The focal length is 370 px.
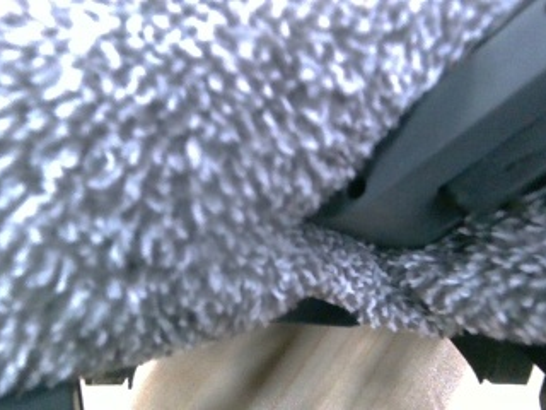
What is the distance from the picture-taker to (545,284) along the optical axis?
0.164 ft

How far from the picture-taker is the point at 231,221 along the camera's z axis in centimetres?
4.5

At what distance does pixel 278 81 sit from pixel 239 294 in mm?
30

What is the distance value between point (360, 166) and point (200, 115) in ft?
0.068

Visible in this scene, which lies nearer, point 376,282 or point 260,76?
point 260,76

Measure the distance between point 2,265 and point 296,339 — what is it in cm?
7.7

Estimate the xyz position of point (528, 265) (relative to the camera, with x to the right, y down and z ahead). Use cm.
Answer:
(3.4, 0.8, 5.1)

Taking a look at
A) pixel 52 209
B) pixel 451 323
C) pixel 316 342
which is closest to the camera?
pixel 52 209

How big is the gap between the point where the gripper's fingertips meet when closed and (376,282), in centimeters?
5.5

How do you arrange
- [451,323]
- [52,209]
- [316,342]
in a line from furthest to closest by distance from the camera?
1. [316,342]
2. [451,323]
3. [52,209]

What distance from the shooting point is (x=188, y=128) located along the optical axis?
4.0 centimetres

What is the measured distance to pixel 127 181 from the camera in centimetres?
4.0

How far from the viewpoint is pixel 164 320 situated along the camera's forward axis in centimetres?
5.0

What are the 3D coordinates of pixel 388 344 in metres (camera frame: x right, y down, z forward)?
(0.031, 0.037, 0.100)

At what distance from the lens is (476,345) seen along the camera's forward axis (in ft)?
0.254

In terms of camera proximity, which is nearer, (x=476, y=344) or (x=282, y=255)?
(x=282, y=255)

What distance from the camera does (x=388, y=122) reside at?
0.044 m

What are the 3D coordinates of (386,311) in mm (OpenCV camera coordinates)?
(19, 18, 61)

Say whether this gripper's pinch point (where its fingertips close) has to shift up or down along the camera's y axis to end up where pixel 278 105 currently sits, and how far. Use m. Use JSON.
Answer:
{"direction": "up", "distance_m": 0.019}

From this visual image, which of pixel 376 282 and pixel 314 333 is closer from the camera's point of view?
pixel 376 282

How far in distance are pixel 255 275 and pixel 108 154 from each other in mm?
26

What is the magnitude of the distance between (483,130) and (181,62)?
3.3 cm

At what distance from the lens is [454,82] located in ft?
0.136

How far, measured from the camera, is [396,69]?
0.042m

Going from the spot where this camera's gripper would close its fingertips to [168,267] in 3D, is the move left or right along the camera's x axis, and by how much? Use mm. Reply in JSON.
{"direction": "left", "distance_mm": 17}

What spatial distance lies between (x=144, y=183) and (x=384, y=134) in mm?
29

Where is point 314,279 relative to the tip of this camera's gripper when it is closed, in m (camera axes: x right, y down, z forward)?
(0.002, 0.004, -0.058)
